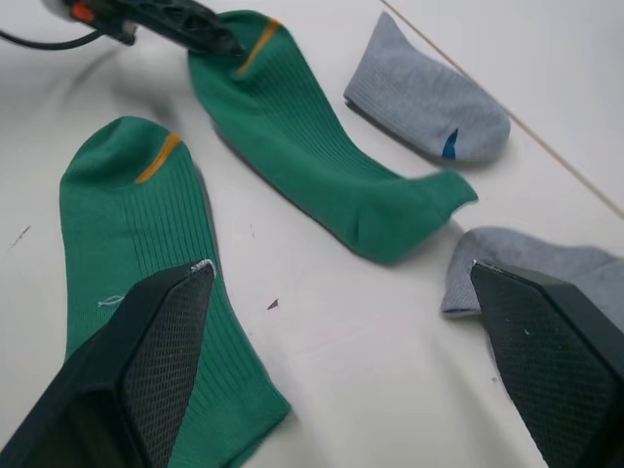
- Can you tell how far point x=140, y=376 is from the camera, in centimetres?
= 6.2
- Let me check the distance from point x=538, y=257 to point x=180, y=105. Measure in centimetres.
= 25.8
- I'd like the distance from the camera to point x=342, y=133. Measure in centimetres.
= 25.7
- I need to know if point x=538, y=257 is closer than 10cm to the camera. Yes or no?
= No.
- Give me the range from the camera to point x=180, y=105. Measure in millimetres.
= 283
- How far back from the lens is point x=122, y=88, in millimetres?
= 291
